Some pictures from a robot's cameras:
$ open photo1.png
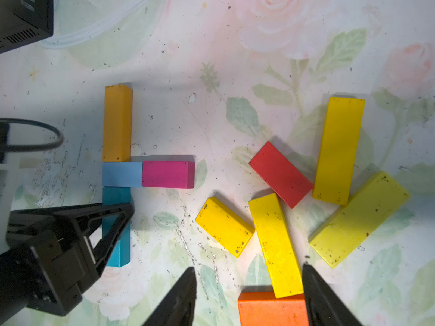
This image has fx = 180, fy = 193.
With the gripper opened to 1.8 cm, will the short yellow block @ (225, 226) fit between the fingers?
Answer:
no
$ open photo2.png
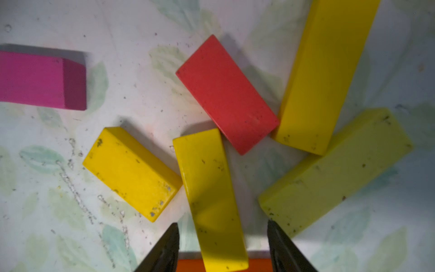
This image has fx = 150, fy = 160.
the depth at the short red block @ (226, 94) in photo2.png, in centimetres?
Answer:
The camera is 8.7 cm from the short red block @ (226, 94) in photo2.png.
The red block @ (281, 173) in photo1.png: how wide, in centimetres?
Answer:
I'd say 2.9 cm.
